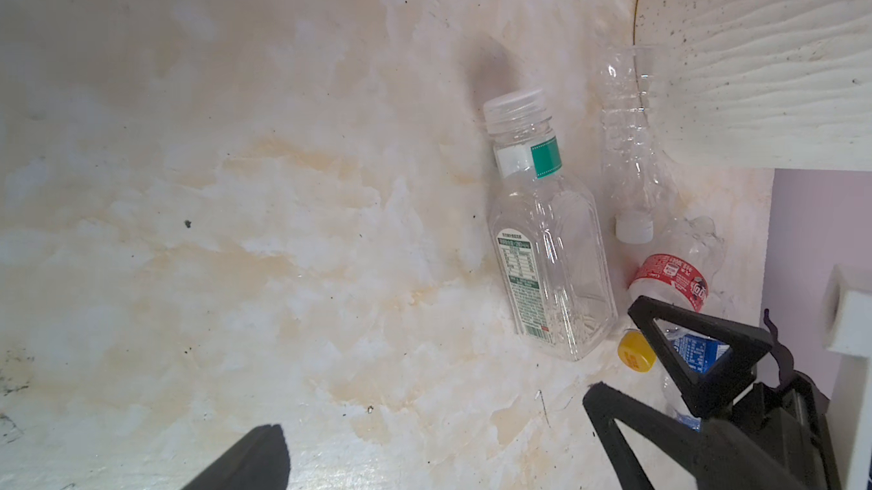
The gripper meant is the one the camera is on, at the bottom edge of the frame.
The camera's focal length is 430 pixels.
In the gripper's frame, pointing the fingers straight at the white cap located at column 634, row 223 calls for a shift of 0.13 m right and 0.10 m down.
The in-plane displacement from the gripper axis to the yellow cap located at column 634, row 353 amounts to 0.12 m right and 0.18 m down.
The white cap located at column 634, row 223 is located 0.32 m from the end effector's fingertips.
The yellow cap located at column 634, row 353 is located 0.30 m from the end effector's fingertips.
